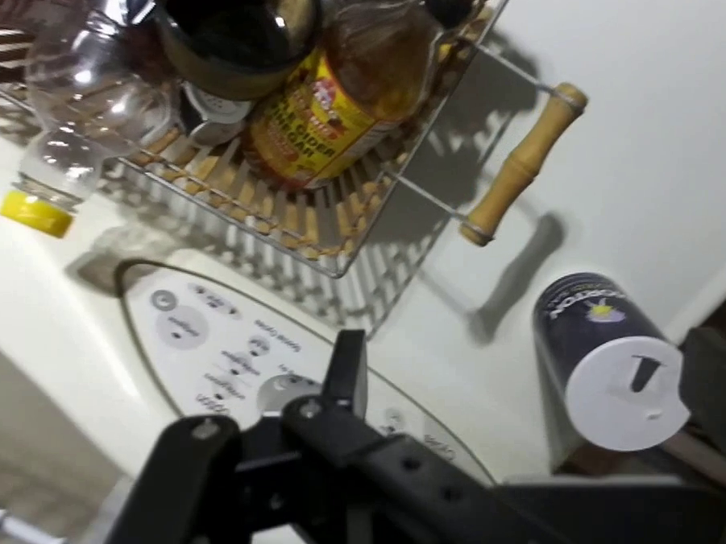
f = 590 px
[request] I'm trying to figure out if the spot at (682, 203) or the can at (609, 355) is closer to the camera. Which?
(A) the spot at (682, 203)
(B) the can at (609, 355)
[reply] B
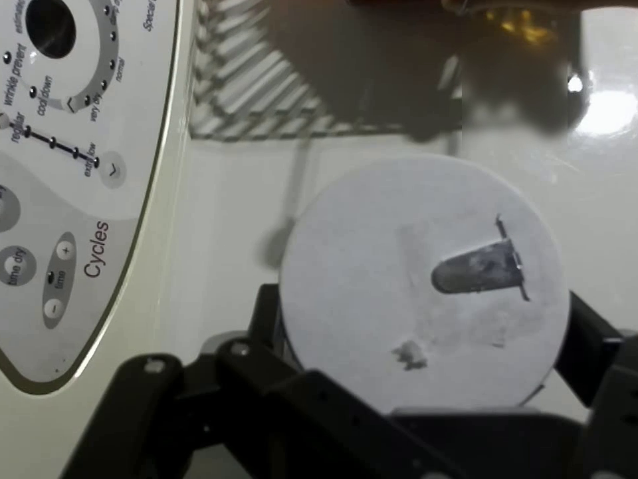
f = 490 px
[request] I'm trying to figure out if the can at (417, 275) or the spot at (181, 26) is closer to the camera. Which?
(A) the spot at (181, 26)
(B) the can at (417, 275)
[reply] B
